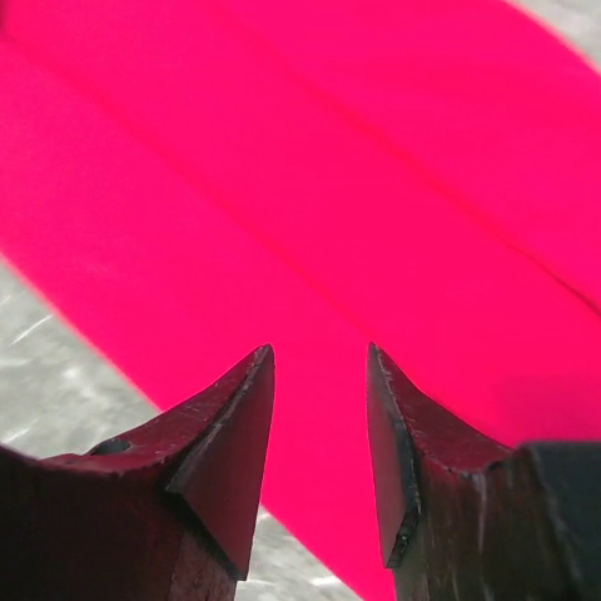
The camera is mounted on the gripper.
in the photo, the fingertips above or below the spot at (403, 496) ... above
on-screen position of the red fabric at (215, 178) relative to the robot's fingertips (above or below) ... above
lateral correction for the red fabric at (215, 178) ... left
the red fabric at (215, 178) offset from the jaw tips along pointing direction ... 128 millimetres
